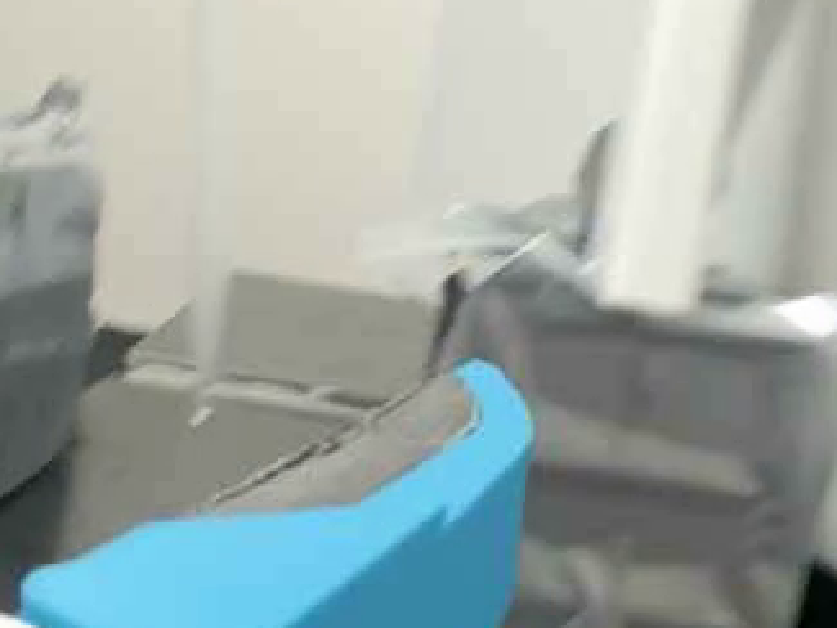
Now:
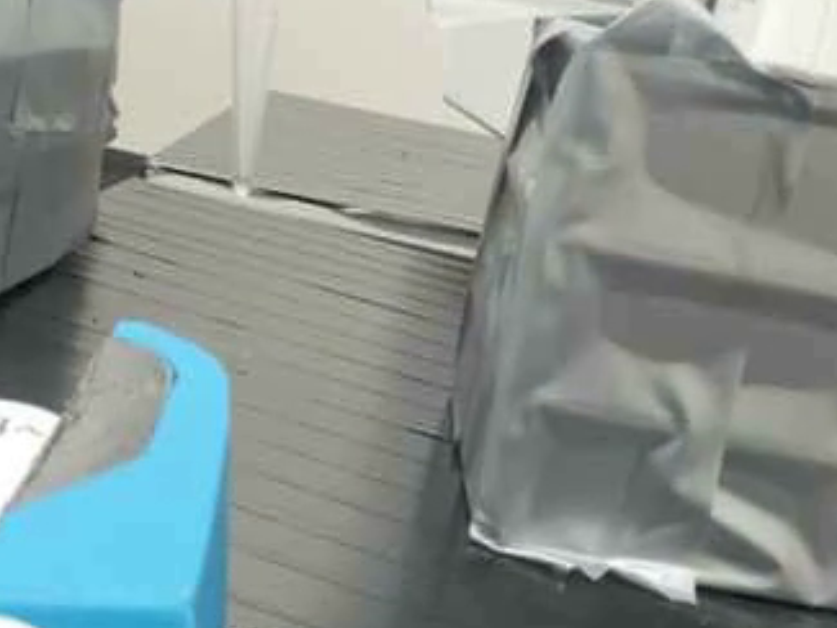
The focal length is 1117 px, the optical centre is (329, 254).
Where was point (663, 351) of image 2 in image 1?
[561, 537]
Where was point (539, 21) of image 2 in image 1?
[449, 252]
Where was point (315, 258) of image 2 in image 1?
[279, 444]
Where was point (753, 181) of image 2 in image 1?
[620, 391]
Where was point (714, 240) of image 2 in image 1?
[594, 442]
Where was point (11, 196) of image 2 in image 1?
[3, 415]
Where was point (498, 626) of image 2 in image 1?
out of view
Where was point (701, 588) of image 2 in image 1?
out of view
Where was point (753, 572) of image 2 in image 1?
out of view
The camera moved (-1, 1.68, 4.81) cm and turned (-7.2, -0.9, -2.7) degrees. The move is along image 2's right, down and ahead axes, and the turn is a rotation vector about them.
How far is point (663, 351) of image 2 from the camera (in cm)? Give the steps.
Match in image 1: (561, 537)
Lens distortion: small
Without the rotation = (561, 537) rotated by (7.2, 0.9, 2.7) degrees = (564, 403)
Disparity in x = 564 - 663 = -99 px
Pixels from centre = 564 - 329 = 235 px
Depth = (focal length × move right - pixels from centre × move ahead) / disparity = (1117 × (-1) - 235 × 4.81) / (-99) = (-1117 - 1130.35) / (-99) = -2247.35 / (-99) = 22.7 cm
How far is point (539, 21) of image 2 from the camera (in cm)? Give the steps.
Match in image 1: (449, 252)
Lens distortion: small
Without the rotation = (449, 252) rotated by (7.2, 0.9, 2.7) degrees = (471, 117)
Disparity in y = 117 - 21 = 96 px
Pixels from centre = 117 - 254 = -137 px
Depth = (focal length × move down - pixels from centre × move ahead) / disparity = (1117 × 1.68 - (-137) × 4.81) / 96 = (1876.56 - (-658.97)) / 96 = 2535.53 / 96 = 26.4 cm
